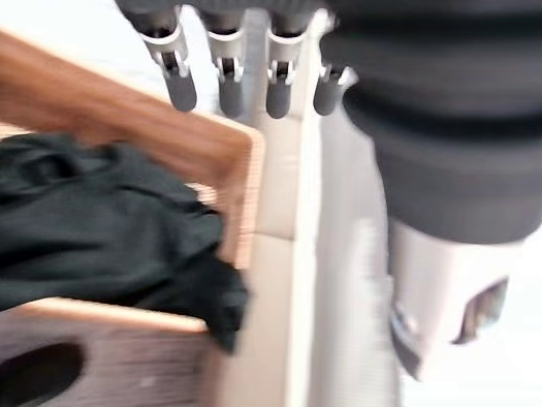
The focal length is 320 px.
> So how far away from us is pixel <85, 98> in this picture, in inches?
Roughly 17.2 in.
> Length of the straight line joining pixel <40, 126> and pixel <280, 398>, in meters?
Straight line: 0.496 m.
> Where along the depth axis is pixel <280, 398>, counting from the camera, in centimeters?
The camera is 40.6 cm from pixel <280, 398>.
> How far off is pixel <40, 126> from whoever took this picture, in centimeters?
Around 45.6 cm.
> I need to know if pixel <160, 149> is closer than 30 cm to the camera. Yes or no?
no
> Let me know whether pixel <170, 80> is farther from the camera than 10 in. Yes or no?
no
